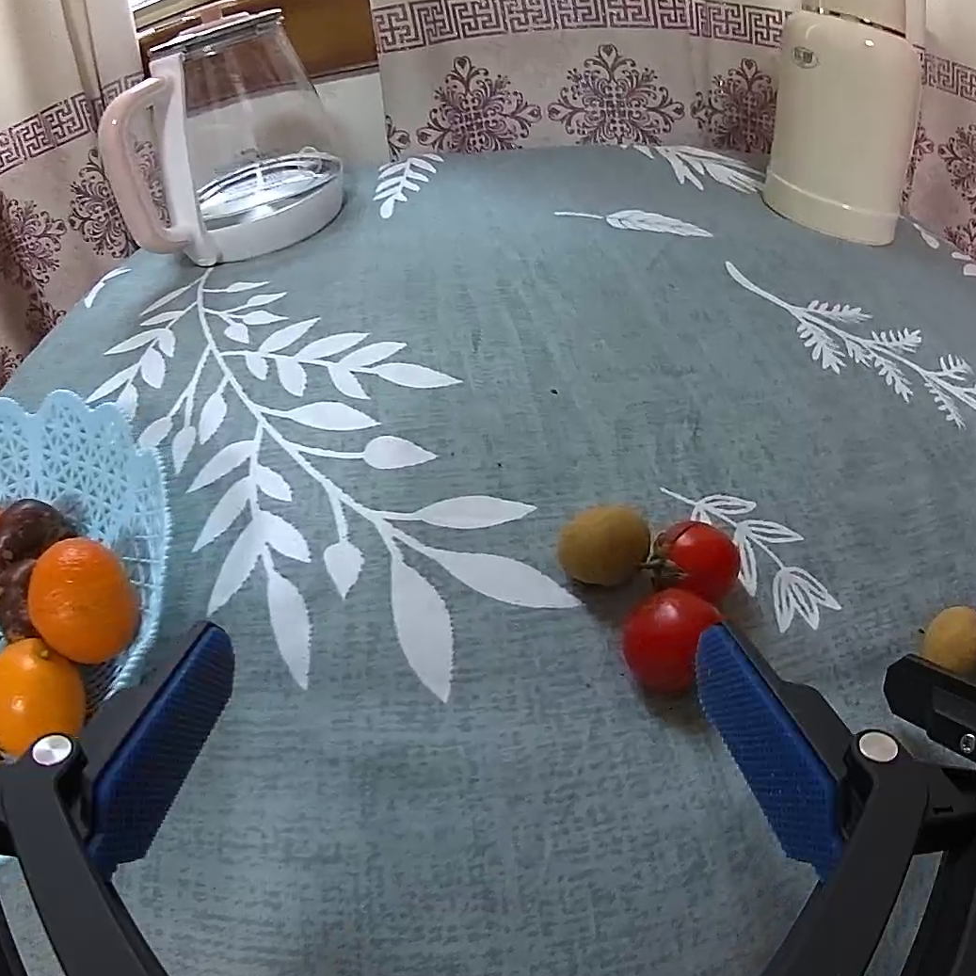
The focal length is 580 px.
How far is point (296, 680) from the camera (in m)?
0.165
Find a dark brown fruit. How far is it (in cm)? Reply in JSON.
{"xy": [29, 525], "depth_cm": 17.3}
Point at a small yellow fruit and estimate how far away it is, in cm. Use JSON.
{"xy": [604, 547], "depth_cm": 17.0}
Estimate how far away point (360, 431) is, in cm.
24.5
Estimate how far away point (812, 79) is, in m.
0.303
